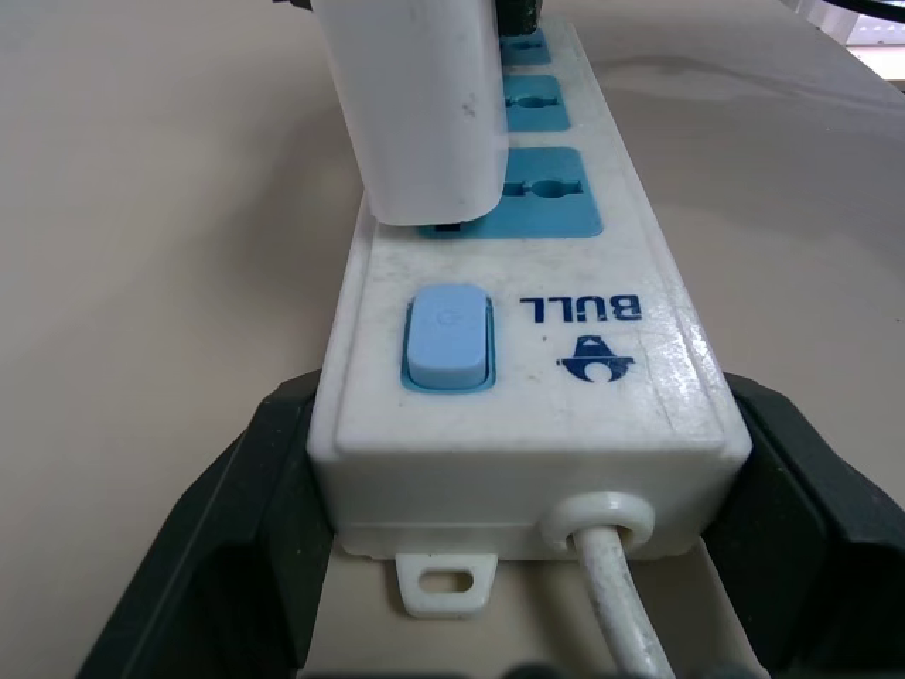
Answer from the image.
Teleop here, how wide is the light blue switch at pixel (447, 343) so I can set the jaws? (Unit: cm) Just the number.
1
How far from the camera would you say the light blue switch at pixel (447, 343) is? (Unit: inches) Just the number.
3
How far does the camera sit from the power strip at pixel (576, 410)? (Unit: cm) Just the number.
7
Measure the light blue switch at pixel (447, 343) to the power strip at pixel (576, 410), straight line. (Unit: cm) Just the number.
2
